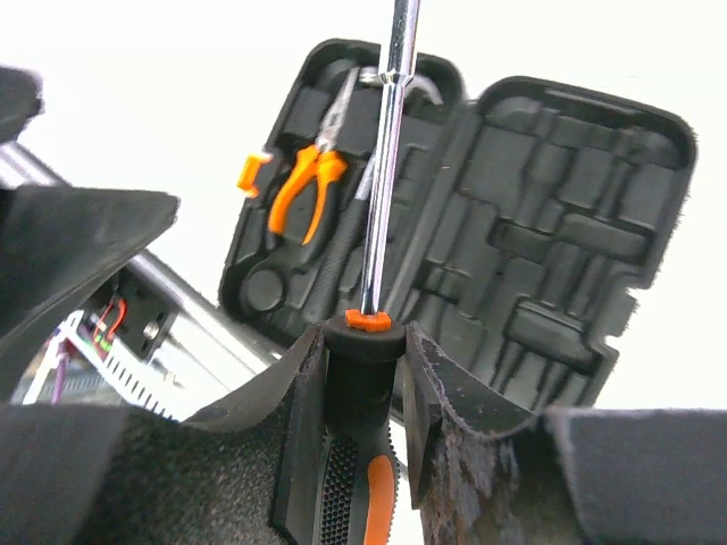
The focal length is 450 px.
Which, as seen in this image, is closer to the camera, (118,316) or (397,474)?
(397,474)

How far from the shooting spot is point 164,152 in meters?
0.458

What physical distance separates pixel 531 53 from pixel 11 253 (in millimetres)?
344

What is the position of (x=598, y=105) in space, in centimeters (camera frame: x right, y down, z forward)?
(14.8, -11.1, 28.3)

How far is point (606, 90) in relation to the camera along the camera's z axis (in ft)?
1.014

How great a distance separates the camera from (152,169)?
0.462m

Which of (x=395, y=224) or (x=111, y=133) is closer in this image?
(x=395, y=224)

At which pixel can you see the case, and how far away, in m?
(568,204), 0.292 m

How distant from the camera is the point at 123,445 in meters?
0.032

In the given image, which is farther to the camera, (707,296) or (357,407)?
(707,296)

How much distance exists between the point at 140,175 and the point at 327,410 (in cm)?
43.8

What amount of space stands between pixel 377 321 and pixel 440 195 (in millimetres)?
209

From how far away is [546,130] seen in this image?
312mm

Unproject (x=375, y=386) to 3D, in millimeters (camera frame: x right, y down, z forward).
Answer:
(2, 30, 124)

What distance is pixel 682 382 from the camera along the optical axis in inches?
11.09

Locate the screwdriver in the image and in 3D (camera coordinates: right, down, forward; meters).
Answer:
(392, 148), at (0.007, -0.036, 0.124)

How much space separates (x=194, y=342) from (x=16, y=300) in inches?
10.58

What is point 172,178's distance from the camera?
45.1cm

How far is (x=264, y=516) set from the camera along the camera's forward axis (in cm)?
6.3
